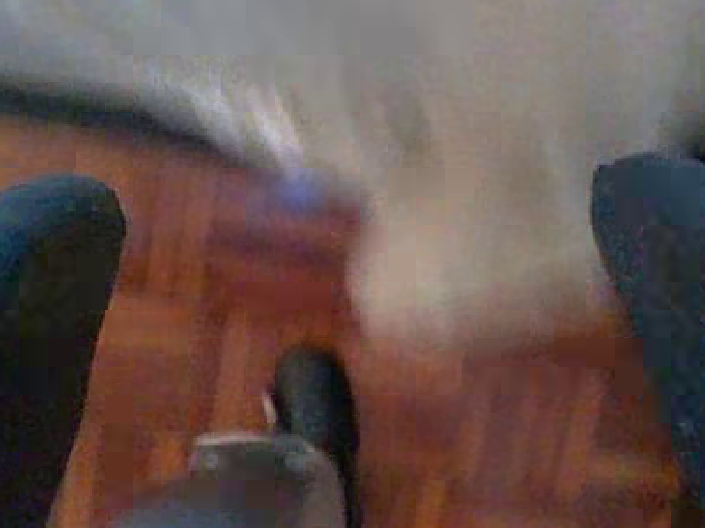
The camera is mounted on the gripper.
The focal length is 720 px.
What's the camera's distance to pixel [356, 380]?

65.0 cm

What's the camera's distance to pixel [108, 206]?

9.7 cm

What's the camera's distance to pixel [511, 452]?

65.9 cm

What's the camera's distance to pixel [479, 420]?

65.2 cm

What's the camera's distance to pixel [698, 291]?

7.6 cm

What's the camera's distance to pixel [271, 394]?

64.8 cm

